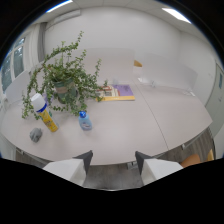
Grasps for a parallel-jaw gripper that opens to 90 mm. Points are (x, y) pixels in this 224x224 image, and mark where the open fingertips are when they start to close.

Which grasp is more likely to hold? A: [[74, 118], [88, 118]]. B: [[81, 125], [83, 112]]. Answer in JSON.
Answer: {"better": "B", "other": "slips"}

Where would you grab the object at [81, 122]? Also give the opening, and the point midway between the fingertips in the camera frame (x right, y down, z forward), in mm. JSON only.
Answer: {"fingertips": [[74, 119], [93, 116]], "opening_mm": 81, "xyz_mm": [-117, 23, 347]}

